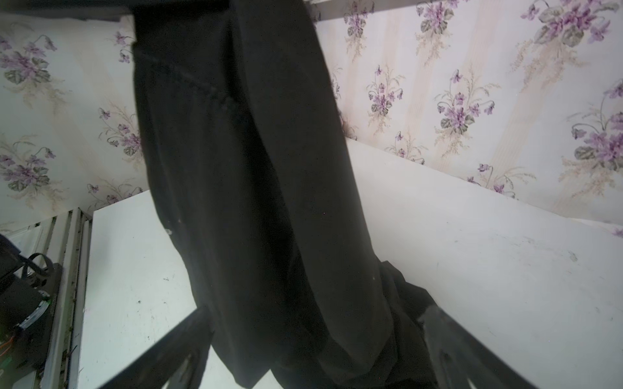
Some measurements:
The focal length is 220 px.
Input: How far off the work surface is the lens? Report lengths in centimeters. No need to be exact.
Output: 30 centimeters
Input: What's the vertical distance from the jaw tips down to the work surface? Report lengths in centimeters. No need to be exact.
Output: 20 centimeters
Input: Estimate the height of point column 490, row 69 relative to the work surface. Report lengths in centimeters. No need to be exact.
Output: 20 centimeters
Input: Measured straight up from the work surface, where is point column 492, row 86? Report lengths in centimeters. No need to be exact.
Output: 18 centimeters
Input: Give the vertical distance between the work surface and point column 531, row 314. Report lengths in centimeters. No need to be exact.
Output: 0 centimeters
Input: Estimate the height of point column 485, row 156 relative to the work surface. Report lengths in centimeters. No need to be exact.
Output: 4 centimeters
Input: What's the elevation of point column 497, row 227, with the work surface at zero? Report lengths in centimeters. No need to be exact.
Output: 0 centimeters
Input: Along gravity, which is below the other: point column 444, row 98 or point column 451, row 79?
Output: point column 444, row 98
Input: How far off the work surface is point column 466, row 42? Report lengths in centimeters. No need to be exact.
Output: 25 centimeters
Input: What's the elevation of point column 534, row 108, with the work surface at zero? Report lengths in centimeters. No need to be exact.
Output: 15 centimeters
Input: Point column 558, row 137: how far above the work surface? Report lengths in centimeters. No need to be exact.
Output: 11 centimeters
